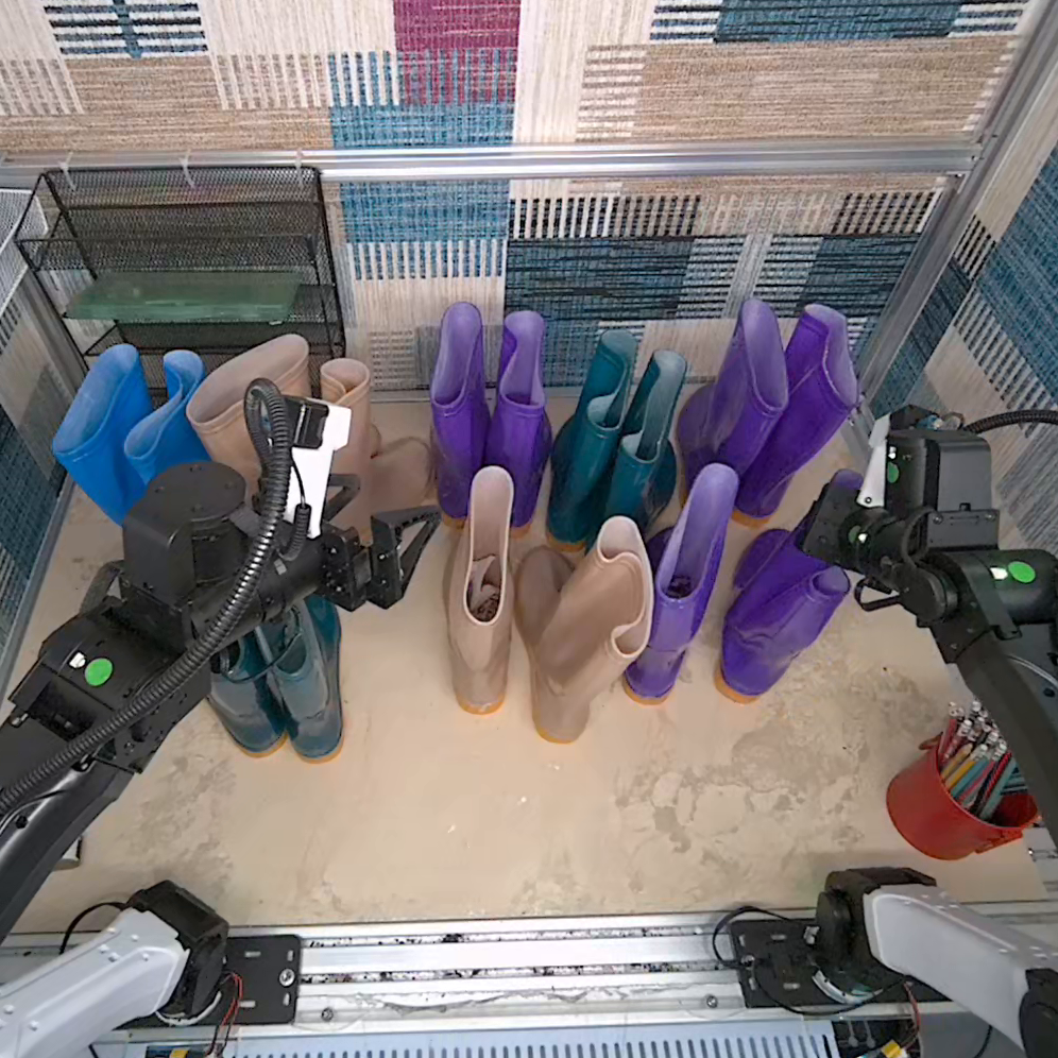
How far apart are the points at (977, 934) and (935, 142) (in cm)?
84.8
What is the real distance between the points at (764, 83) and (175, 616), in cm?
86.0
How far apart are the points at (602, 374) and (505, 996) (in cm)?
63.3
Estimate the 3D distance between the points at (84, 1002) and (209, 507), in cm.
36.2
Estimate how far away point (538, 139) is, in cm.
96.2
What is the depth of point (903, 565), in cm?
55.3
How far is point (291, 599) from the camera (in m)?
0.54
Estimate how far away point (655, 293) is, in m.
1.15
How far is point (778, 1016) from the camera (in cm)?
73.1
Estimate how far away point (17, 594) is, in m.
1.06
